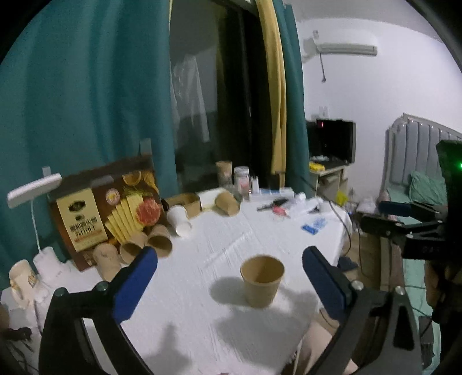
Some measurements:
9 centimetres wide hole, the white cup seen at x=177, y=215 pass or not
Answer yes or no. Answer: Yes.
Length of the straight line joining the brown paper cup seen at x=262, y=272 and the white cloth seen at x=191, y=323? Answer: About 17 centimetres.
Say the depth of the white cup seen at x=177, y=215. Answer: About 55 centimetres.
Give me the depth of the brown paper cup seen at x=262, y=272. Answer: About 31 centimetres.
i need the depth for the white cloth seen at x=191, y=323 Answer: About 26 centimetres.
